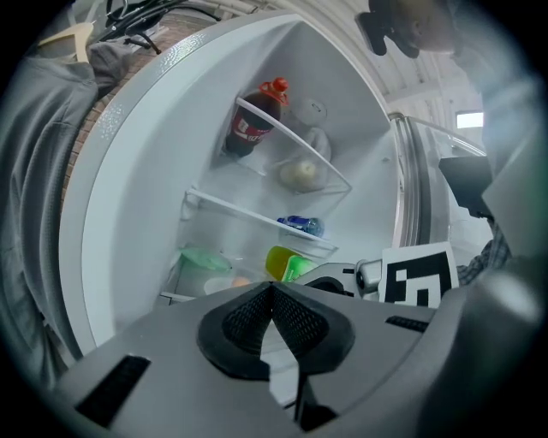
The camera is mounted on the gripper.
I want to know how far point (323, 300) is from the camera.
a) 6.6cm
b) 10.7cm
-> a
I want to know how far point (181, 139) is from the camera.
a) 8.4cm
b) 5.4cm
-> a
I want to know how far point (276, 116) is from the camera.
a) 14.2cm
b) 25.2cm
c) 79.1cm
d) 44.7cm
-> b
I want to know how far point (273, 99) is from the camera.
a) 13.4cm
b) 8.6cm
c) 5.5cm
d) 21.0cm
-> d
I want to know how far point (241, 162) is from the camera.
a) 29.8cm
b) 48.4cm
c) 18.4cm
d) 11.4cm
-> b
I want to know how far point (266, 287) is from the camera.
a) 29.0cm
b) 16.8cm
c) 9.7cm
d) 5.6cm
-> c
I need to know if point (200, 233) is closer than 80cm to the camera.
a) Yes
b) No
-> a
